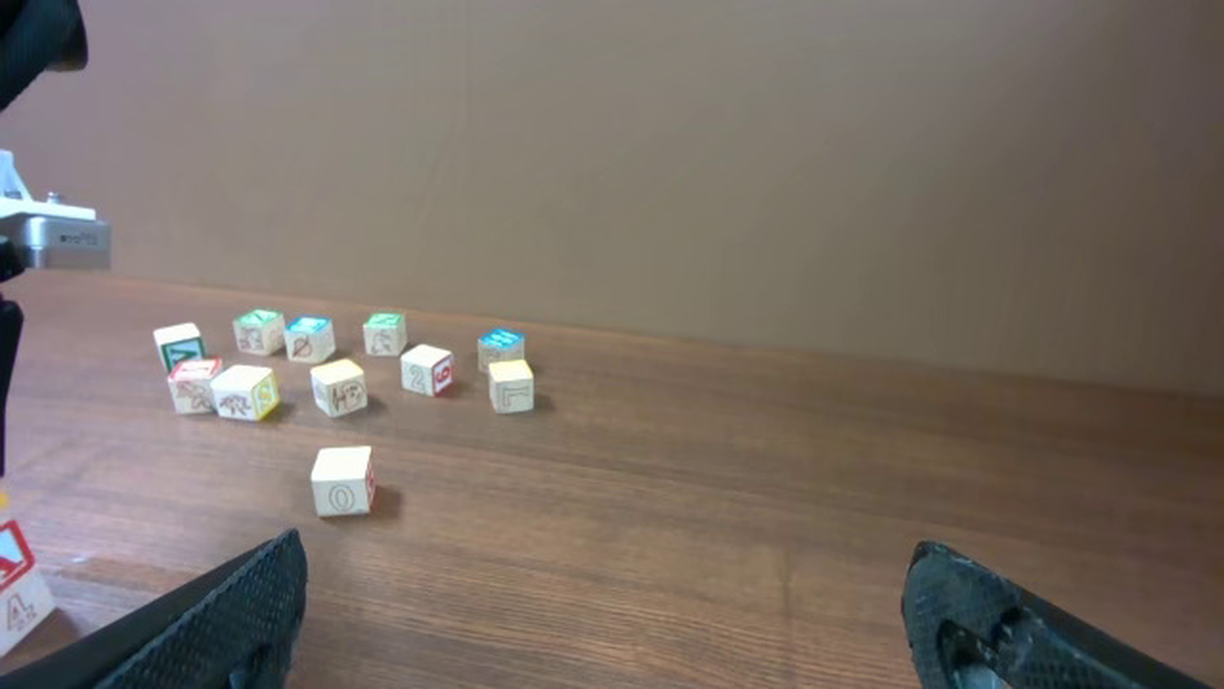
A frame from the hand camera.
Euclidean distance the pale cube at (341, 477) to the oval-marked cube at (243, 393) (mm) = 145
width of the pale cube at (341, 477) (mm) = 34
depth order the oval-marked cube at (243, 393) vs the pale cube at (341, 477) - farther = oval-marked cube
